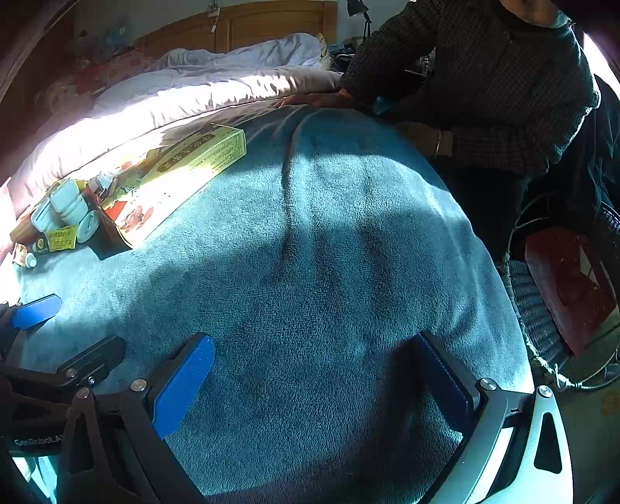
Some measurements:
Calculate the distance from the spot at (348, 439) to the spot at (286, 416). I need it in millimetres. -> Around 41 mm.
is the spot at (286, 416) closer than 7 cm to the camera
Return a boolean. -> False
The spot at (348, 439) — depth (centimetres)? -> It's roughly 11.7 cm from the lens.
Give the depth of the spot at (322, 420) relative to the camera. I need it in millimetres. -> Estimated at 125 mm.
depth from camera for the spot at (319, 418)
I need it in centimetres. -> Its depth is about 12.6 cm.
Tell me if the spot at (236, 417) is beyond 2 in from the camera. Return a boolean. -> True
